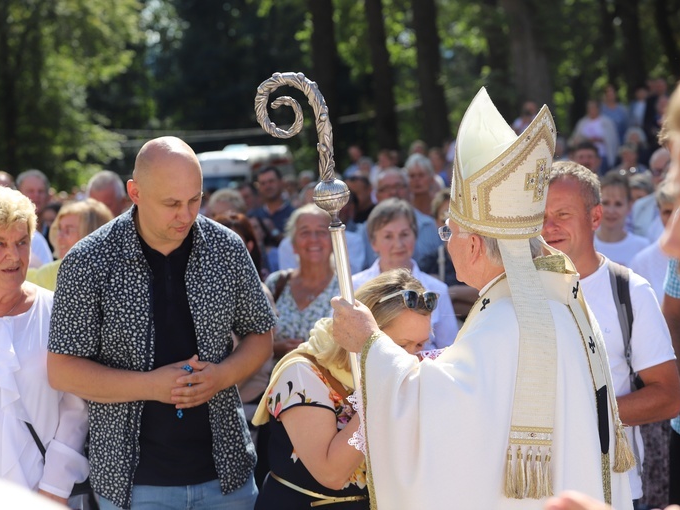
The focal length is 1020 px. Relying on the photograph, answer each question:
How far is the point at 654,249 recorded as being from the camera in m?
6.27

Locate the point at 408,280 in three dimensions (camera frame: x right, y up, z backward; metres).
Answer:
(0.28, -0.10, -4.21)

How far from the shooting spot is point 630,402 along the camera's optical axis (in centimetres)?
448

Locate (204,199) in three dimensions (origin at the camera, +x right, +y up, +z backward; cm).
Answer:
(-166, 68, -1256)

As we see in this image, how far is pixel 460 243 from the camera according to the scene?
3512mm

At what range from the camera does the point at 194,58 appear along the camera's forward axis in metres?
39.2

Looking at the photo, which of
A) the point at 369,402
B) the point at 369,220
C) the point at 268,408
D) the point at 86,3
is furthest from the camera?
the point at 86,3

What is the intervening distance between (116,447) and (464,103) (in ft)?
69.9

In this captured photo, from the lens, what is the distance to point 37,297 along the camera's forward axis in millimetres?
4487

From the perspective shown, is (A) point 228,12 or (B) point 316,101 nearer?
(B) point 316,101

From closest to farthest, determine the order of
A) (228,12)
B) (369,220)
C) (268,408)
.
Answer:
(268,408) < (369,220) < (228,12)

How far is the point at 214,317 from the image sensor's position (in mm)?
4186

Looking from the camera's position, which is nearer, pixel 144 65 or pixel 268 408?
pixel 268 408

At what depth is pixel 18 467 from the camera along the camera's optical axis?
415 cm

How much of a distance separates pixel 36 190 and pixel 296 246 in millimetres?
4098

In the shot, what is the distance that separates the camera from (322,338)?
413 cm

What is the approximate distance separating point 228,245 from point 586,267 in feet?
5.39

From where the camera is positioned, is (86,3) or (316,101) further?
(86,3)

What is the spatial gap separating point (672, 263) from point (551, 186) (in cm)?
94

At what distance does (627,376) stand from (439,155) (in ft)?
36.5

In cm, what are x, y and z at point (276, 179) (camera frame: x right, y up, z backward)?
(-70, 83, -1127)

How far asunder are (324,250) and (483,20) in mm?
11087

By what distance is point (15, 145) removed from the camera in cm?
2914
